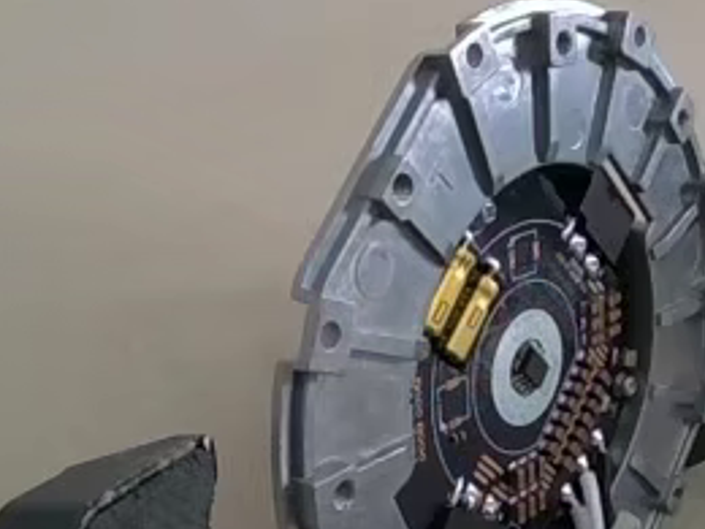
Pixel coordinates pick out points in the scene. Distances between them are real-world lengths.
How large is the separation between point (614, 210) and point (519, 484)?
36 millimetres

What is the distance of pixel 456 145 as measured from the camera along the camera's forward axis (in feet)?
0.336

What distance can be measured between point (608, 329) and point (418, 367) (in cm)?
4.1

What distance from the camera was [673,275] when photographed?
0.144 metres

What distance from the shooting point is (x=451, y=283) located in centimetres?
10.8

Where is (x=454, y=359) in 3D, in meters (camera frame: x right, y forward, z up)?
(0.011, 0.112, -0.010)

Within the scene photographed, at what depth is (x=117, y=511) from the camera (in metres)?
0.079

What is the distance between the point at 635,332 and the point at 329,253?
2.55 inches

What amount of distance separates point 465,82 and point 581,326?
4.5cm

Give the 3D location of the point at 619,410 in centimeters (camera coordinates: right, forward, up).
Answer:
(3.7, 14.3, -2.0)

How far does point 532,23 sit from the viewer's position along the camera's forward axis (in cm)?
10.7

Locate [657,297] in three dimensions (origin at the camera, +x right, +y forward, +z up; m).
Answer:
(0.041, 0.141, -0.004)

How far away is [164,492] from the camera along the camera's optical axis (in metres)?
0.091

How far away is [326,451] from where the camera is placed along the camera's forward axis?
0.091m

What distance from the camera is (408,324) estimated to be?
0.103m

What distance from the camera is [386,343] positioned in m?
0.100
